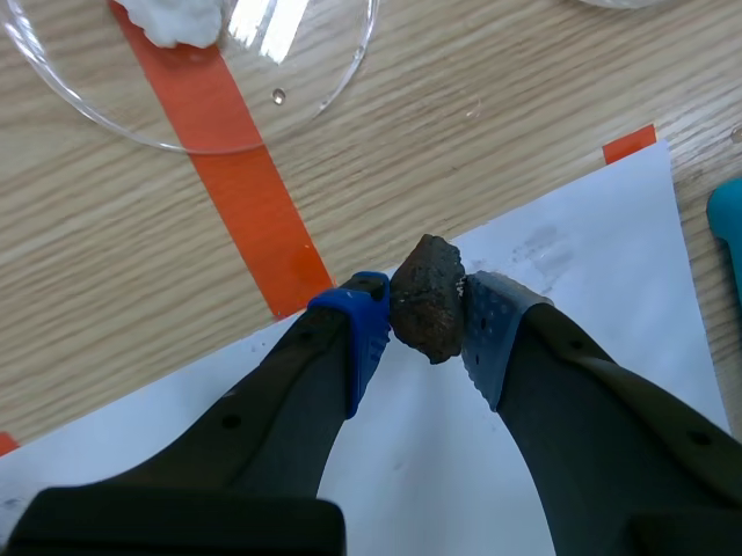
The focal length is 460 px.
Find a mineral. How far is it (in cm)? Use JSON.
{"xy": [427, 291], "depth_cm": 12.6}
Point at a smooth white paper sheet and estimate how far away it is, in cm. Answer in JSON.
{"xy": [579, 243], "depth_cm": 14.9}
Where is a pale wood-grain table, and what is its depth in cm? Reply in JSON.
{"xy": [486, 105], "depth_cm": 13.6}
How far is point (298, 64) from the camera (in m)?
0.124
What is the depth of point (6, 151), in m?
0.115
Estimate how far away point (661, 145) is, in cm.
14.6
